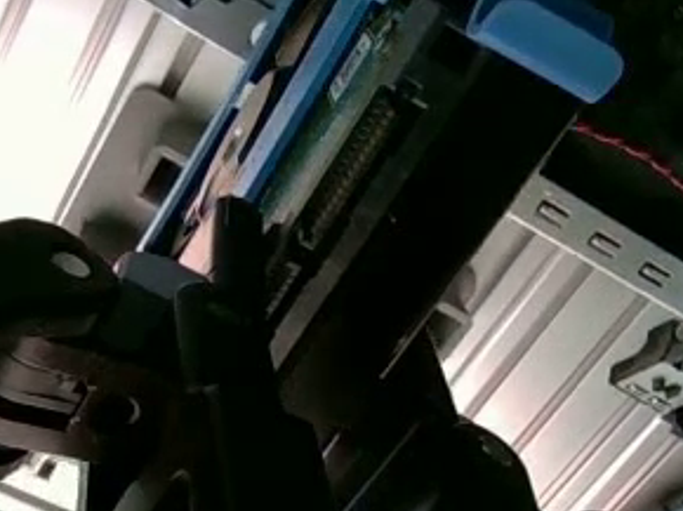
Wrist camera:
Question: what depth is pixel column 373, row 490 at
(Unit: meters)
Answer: 0.130 meters

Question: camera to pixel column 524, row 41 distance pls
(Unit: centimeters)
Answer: 12.1 centimeters

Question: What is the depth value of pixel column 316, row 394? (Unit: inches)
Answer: 5.4 inches

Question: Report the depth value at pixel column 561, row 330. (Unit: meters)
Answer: 0.529 meters

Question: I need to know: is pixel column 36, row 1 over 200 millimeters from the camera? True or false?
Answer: true

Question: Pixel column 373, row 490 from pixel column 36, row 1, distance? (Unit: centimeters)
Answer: 36.5 centimeters

